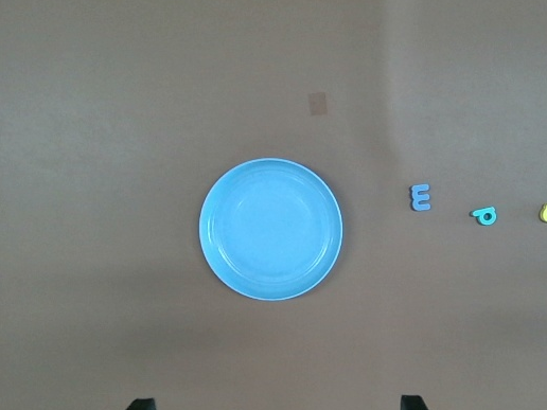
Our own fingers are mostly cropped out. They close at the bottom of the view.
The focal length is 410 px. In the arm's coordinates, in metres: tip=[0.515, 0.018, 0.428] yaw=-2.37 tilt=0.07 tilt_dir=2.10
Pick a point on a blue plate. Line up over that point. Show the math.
Blue plate: at (270, 228)
Where the gripper would land: (304, 246)
Gap right in the image ≈ -0.048 m
Gap up in the image ≈ 0.027 m
Image right, in the arm's axes = (cos(yaw), sin(yaw)) = (cos(-2.37), sin(-2.37)) = (-0.717, -0.697)
Image up, in the arm's axes = (-sin(yaw), cos(yaw)) = (0.697, -0.717)
Move = gap right × image right + gap up × image up = -0.048 × (-0.717, -0.697) + 0.027 × (0.697, -0.717) = (0.053, 0.014) m
New position = tip + move = (0.515, 0.018) + (0.053, 0.014) = (0.568, 0.032) m
Distance to move = √(0.053² + 0.014²) = 0.055 m
Lined up to begin with (within 0.02 m)? 0.055 ≥ 0.02, so no
